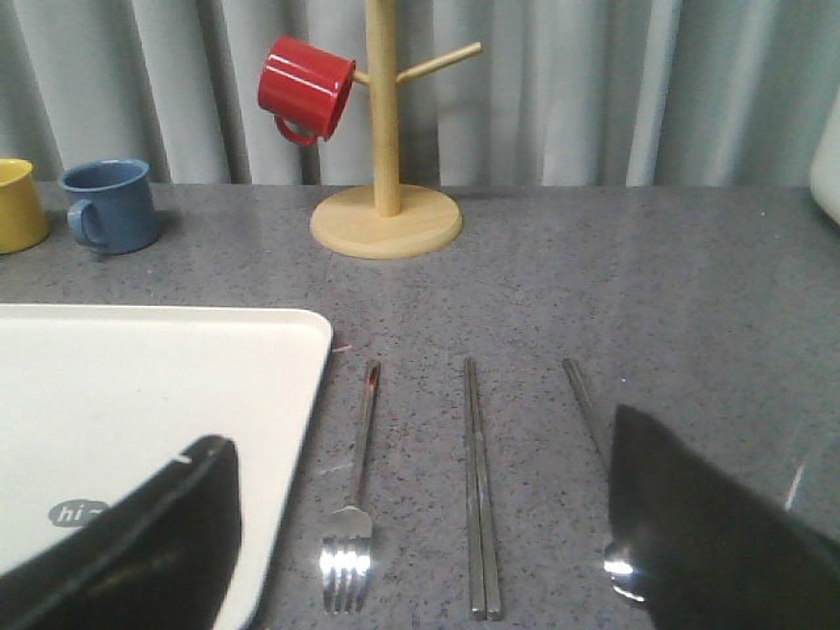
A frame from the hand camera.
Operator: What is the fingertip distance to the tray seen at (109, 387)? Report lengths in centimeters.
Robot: 37.8
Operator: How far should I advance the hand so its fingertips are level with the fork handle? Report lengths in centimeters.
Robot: 29.9
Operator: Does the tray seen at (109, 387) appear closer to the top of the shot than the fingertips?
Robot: yes
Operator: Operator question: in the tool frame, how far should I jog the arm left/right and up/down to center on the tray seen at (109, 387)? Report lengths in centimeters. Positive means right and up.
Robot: (-20.8, -13.5)
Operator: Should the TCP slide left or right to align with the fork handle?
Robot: left
